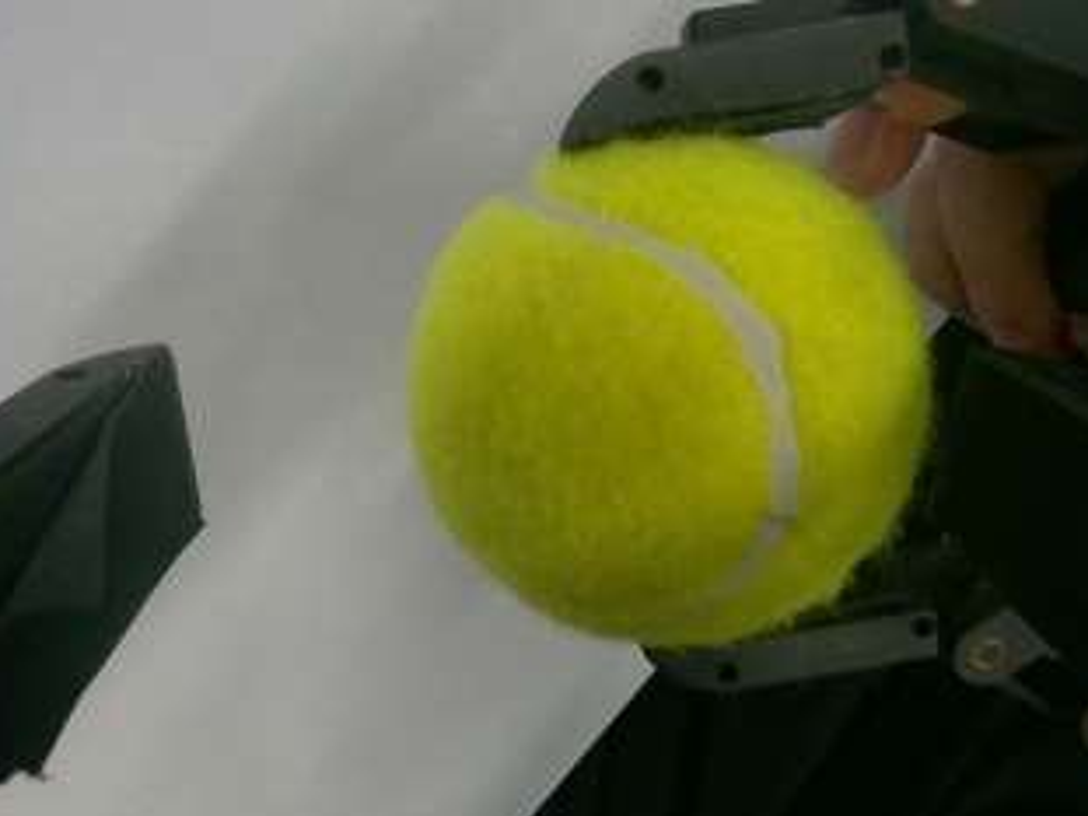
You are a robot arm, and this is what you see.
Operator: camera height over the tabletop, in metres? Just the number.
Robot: 0.191
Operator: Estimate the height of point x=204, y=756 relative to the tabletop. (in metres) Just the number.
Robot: 0.000
